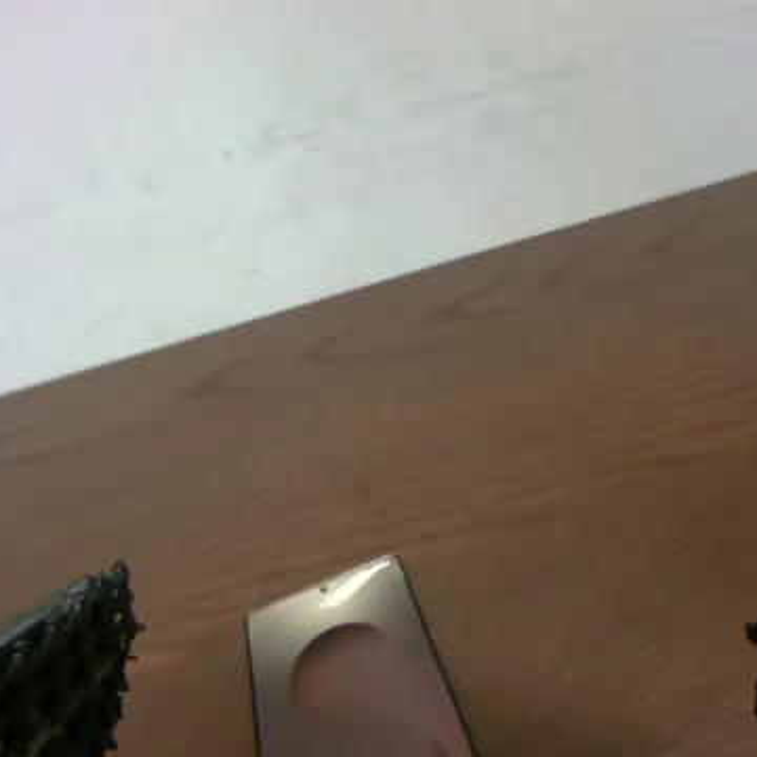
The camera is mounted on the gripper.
What distance is the phone @ (354, 697) from the robot's fingertips?
1) 11.5 cm
2) 20.2 cm
3) 35.2 cm

2) 20.2 cm

